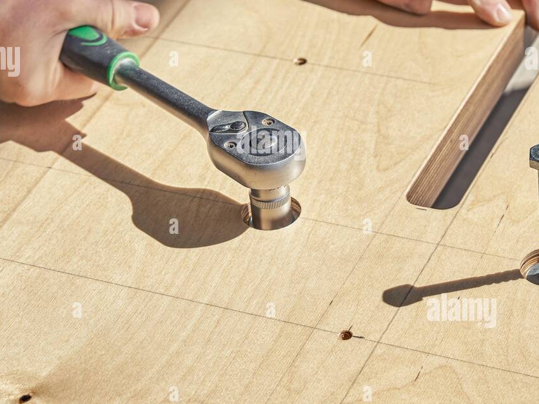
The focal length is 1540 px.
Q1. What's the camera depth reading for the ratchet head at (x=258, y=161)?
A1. Roughly 796 mm

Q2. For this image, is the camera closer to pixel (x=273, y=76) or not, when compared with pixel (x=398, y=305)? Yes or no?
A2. No

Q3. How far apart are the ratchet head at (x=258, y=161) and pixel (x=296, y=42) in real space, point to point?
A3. Roughly 176 mm

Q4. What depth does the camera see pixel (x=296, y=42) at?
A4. Roughly 954 mm

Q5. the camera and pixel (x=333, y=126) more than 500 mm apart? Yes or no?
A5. Yes

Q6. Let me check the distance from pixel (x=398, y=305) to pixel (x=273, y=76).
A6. Roughly 205 mm

